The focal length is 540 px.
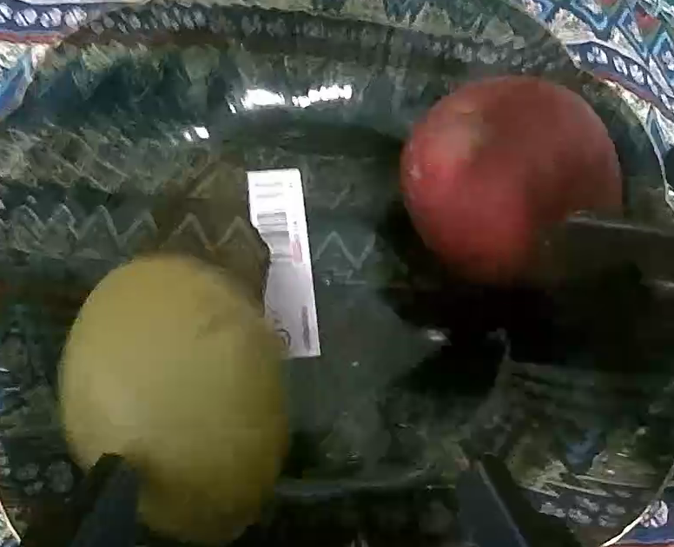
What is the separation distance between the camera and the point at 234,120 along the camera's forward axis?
199mm

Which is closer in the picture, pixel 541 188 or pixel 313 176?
pixel 541 188

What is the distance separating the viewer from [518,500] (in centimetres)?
8.9

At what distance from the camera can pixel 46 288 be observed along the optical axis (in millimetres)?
152

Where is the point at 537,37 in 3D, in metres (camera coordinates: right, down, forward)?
(0.079, -0.094, 0.185)

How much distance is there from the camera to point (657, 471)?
0.443ft

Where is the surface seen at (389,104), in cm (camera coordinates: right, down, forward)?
(2.2, -6.9, 20.9)

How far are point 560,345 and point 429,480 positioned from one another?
0.068 meters

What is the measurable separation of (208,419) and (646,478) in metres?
0.132

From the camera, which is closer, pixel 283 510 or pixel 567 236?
pixel 567 236

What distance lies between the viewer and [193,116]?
0.632 ft

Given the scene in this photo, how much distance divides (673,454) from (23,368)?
0.197 meters

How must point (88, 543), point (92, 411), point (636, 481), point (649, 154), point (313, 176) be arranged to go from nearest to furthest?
point (88, 543), point (92, 411), point (636, 481), point (649, 154), point (313, 176)

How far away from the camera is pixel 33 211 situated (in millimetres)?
158

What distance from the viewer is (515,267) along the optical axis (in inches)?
6.04

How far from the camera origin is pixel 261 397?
125mm

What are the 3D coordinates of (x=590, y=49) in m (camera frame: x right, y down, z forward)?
(0.129, -0.115, 0.231)

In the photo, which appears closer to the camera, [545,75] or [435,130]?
[435,130]

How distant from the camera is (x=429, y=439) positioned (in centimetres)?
17.7

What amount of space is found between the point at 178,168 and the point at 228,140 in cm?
2.3

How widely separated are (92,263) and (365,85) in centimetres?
12.4

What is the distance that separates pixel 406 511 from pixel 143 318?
0.108m

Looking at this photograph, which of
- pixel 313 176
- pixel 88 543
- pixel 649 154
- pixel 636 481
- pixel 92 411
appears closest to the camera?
pixel 88 543
